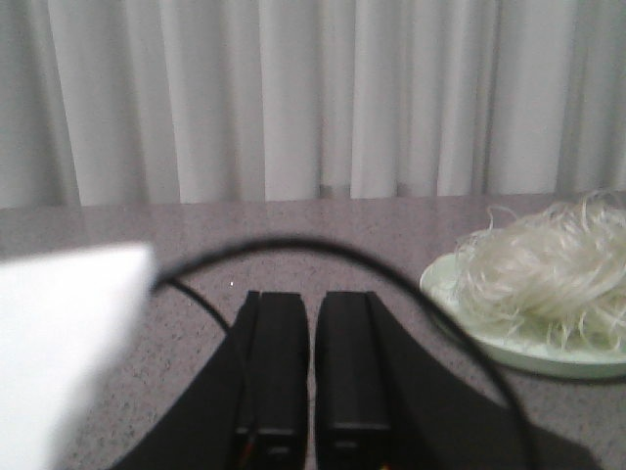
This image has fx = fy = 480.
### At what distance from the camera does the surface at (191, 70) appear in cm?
About 68.7 cm.

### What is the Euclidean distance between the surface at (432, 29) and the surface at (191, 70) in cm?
About 34.8 cm.

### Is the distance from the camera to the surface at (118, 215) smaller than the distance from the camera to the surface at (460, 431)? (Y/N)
N.

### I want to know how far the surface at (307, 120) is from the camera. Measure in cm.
About 71.4 cm.

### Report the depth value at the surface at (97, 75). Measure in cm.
About 70.6 cm.

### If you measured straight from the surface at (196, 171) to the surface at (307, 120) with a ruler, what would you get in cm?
About 18.5 cm.

